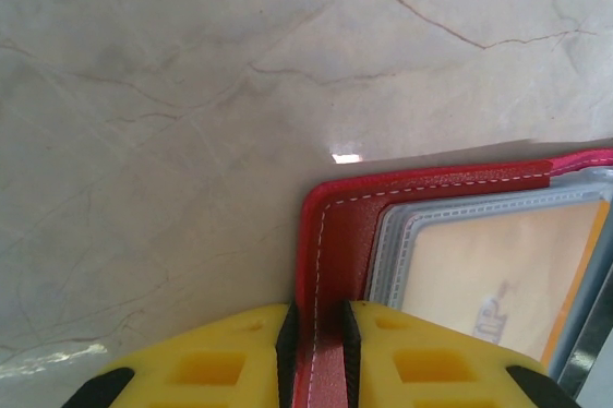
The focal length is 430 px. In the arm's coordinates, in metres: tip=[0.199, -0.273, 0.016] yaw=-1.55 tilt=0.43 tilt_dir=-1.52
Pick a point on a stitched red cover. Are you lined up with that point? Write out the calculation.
Stitched red cover: pixel (341, 208)
Where the gripper would land: (319, 322)
Offset right in the picture ~ 0.004 m
Offset up in the picture ~ 0.029 m
Picture right, in the arm's axes = (cos(yaw), sin(yaw)) = (cos(-1.55), sin(-1.55)) = (0.021, -1.000)
Picture up, in the arm's axes = (-sin(yaw), cos(yaw)) = (1.000, 0.021)
Move = offset right * picture right + offset up * picture up = 0.004 * (0.021, -1.000) + 0.029 * (1.000, 0.021) = (0.029, -0.003) m
New position = tip + move = (0.199, -0.273) + (0.029, -0.003) = (0.228, -0.276) m
Distance to move = sqrt(0.029**2 + (-0.003)**2) = 0.029 m
Lined up (within 0.02 m)? 0.029 >= 0.02, so no
